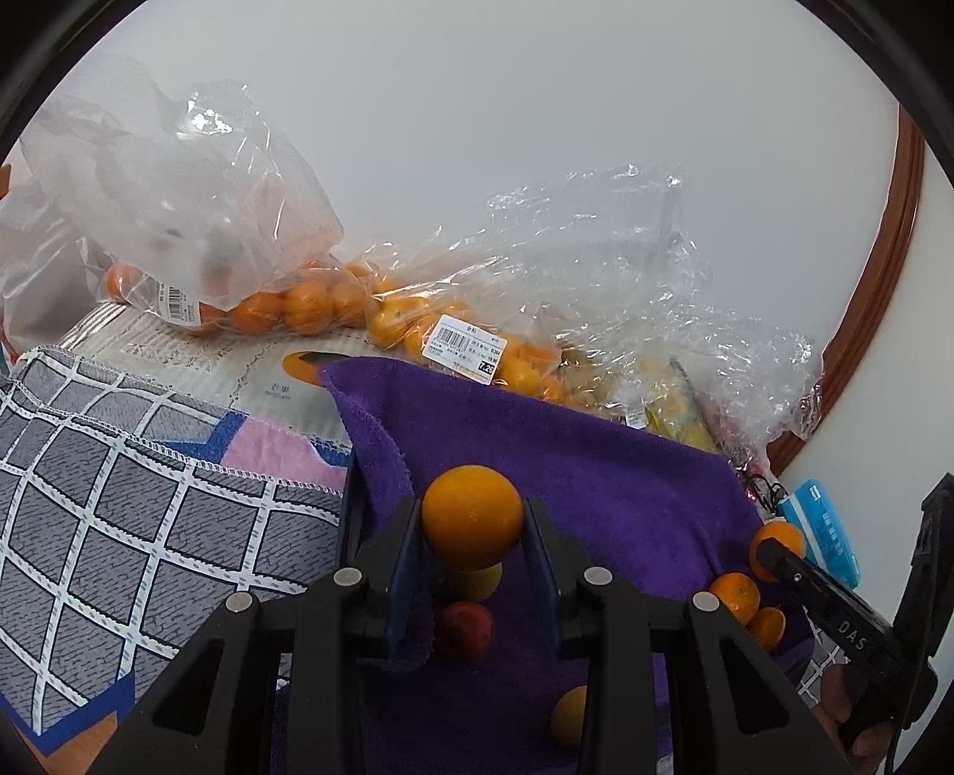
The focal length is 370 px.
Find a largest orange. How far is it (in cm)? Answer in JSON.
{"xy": [471, 510], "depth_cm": 10.4}
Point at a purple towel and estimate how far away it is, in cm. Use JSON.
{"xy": [660, 512], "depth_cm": 24.6}
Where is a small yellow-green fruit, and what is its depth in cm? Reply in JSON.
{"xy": [571, 709], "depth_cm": 10.1}
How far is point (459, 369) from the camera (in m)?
0.266
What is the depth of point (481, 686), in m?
0.114
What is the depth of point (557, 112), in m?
0.236
